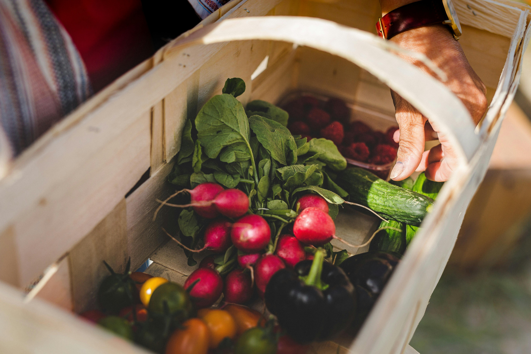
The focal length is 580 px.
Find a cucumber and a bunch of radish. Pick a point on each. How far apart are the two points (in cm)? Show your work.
Cucumber: at (384, 196), depth ≈ 50.8 cm
Bunch of radish: at (250, 243), depth ≈ 41.2 cm
Gap in the image plane ≈ 12.0 cm
Depth gap = 50.8 - 41.2 = 9.6 cm
Straight-line distance = sqrt(gap in the image plane^2 + depth gap^2) = sqrt(12.0^2 + 9.6^2) = 15.4 cm
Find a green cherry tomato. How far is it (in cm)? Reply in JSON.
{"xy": [172, 302], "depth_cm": 36.7}
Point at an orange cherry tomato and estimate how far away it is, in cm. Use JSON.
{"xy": [218, 325], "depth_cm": 37.8}
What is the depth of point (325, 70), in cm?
68.3
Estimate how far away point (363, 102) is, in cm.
67.9
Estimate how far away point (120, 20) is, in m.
0.42
